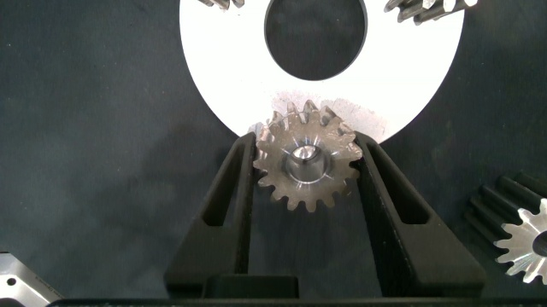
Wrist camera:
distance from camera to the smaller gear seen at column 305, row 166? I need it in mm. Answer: 104 millimetres
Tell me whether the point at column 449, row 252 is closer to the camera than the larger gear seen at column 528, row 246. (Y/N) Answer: Y
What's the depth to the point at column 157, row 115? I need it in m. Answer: 0.164 metres
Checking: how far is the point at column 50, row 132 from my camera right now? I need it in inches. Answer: 6.9 inches
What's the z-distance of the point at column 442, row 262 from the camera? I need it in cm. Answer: 6.6 centimetres
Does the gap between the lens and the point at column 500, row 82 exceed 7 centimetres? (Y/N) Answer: Y
